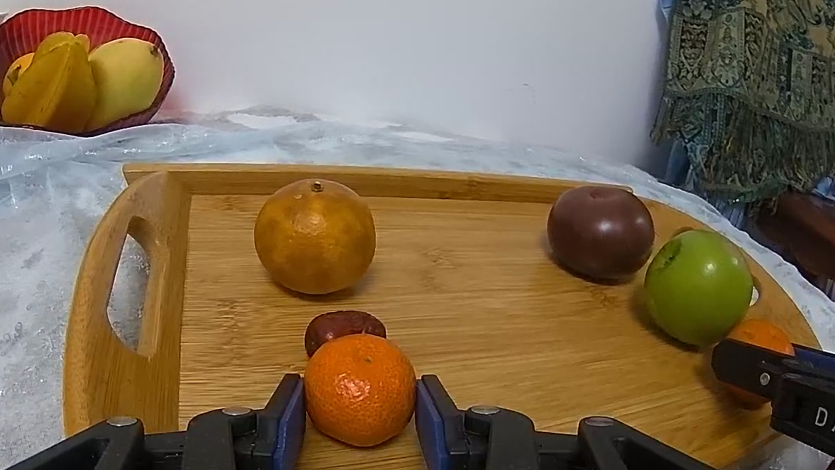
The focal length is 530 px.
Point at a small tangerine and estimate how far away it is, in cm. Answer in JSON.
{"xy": [360, 389], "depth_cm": 14.5}
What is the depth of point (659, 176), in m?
0.795
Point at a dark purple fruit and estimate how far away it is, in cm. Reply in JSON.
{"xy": [600, 233], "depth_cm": 26.6}
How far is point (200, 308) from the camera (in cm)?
21.5
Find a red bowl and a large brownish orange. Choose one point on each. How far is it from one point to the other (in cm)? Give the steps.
Red bowl: at (112, 27), depth: about 49.1 cm
Large brownish orange: at (314, 237), depth: about 21.1 cm
Offset in the image plane: about 36.0 cm
Depth offset = 49.1 - 21.1 = 28.0 cm
Straight-line distance = sqrt(offset in the image plane^2 + depth offset^2) = sqrt(36.0^2 + 28.0^2) = 45.6 cm
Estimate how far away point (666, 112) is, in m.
0.665
